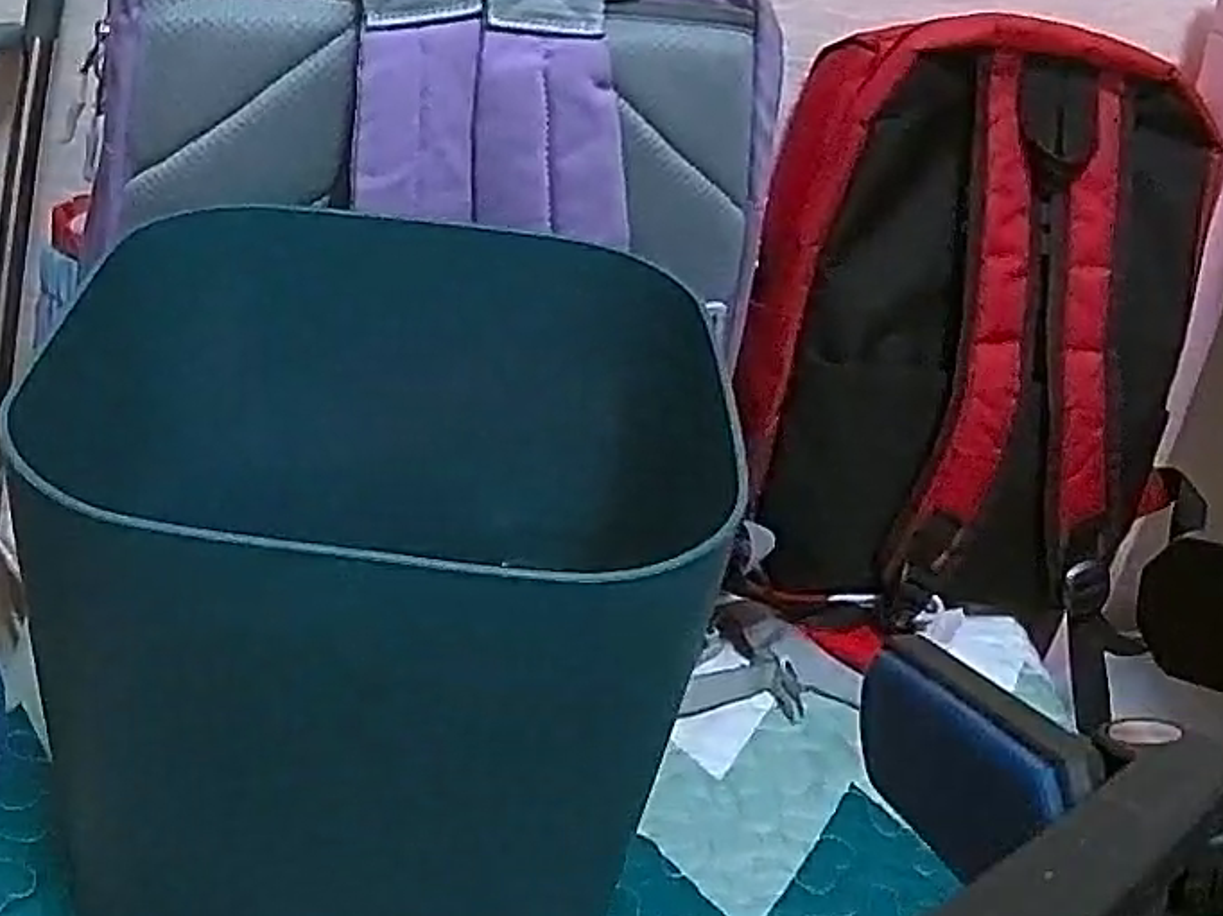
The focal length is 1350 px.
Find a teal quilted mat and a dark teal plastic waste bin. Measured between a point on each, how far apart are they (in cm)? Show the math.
Teal quilted mat: at (782, 902), depth ≈ 58.7 cm
Dark teal plastic waste bin: at (370, 622), depth ≈ 34.8 cm
Gap in the image plane ≈ 27.0 cm
Depth gap = 58.7 - 34.8 = 23.9 cm
Distance = sqrt(gap in the image plane^2 + depth gap^2) = sqrt(27.0^2 + 23.9^2) = 36.1 cm
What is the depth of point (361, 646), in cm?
35.4
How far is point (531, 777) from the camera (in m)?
0.384
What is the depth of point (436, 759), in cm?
37.7
